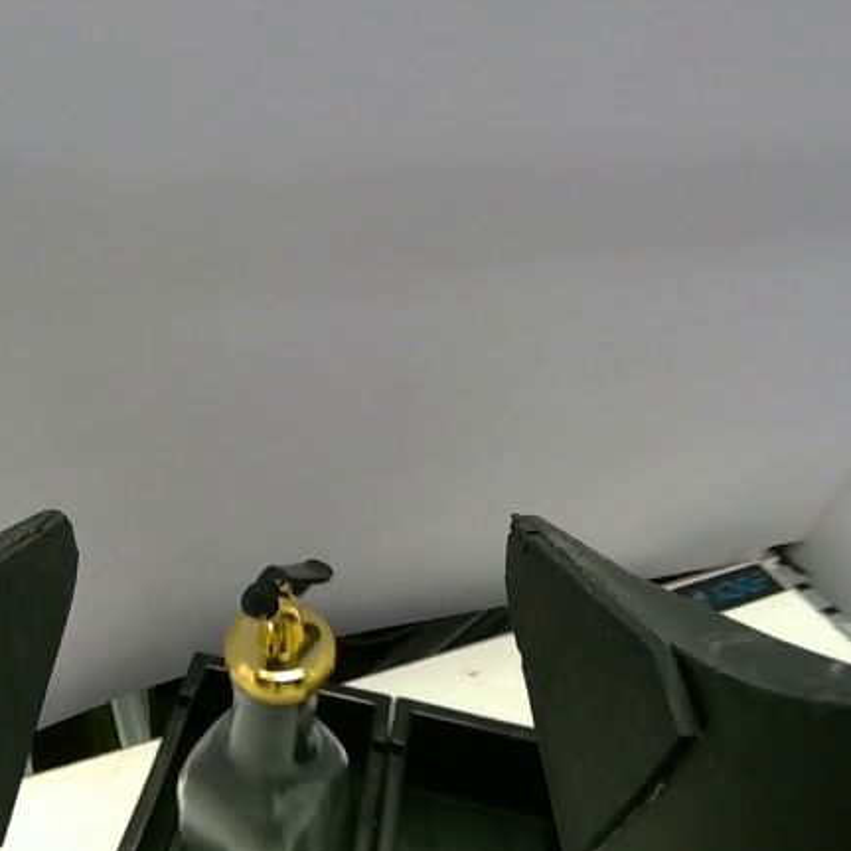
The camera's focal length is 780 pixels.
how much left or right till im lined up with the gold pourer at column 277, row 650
Left: 0.6 centimeters.
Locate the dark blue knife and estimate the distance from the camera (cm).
I can't find the dark blue knife in this picture.
